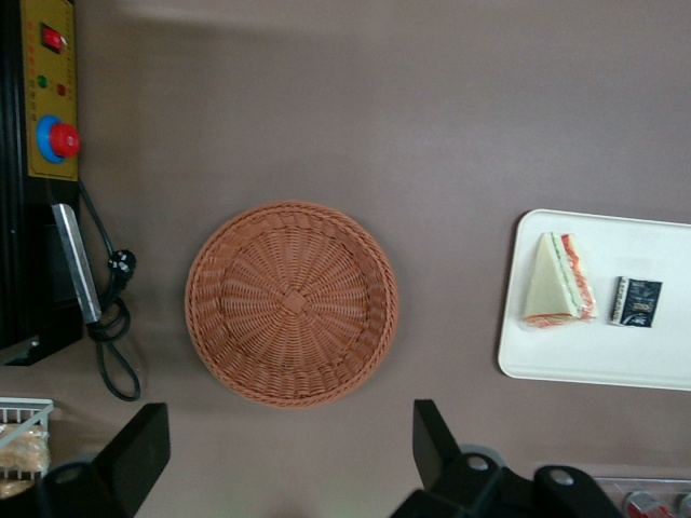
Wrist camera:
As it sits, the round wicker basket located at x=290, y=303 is 2.2 inches tall.
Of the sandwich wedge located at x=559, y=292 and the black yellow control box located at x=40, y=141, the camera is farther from the sandwich wedge.
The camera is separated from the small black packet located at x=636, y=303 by 24.9 inches.
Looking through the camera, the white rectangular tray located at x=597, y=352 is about 26.2 inches away.
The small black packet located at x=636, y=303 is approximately 2.3 inches in width.
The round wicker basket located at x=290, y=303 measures 11.3 inches across.
